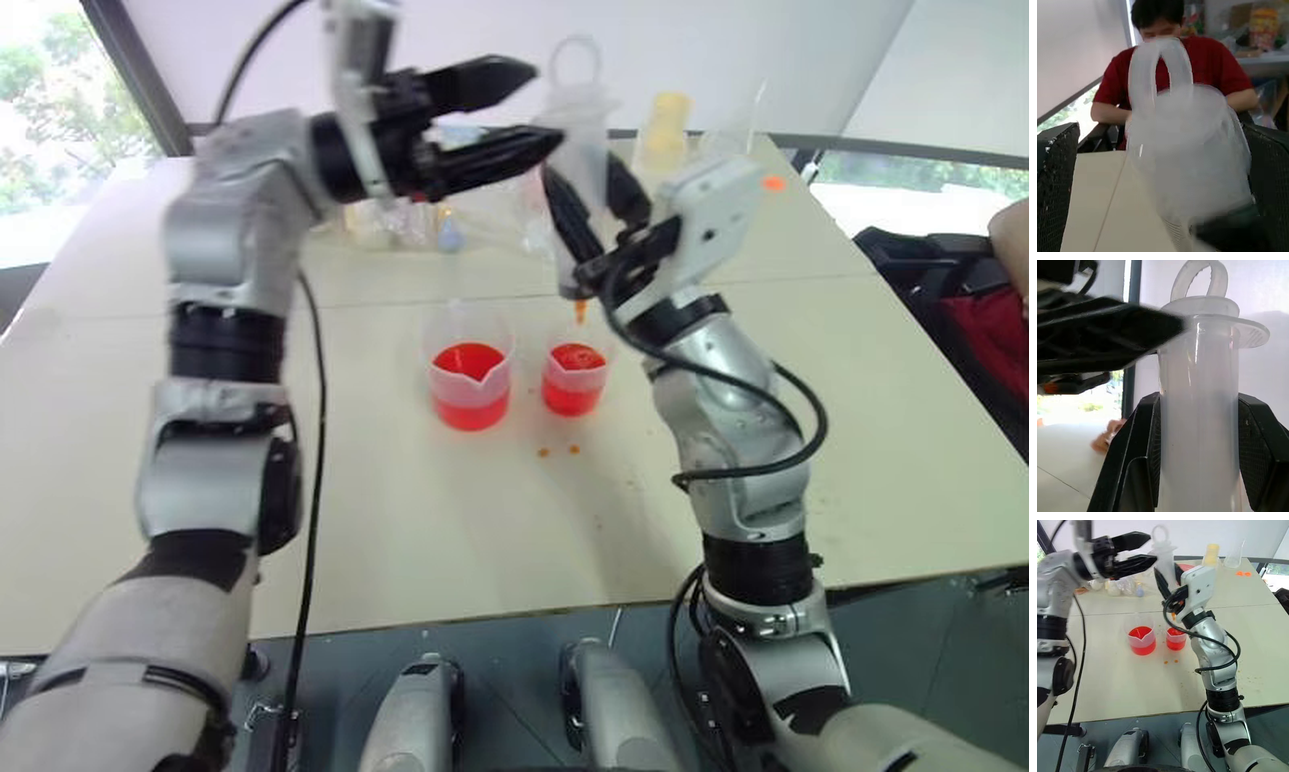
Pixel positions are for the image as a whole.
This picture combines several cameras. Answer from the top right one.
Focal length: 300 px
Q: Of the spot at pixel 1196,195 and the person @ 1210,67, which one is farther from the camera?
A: person @ 1210,67
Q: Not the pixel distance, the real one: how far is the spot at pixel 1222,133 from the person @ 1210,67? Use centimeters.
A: 102.6
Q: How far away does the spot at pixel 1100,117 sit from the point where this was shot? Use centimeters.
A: 113.1
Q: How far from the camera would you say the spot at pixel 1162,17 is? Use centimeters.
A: 97.4
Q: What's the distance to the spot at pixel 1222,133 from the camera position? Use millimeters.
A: 96
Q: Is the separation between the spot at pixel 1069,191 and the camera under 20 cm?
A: Yes
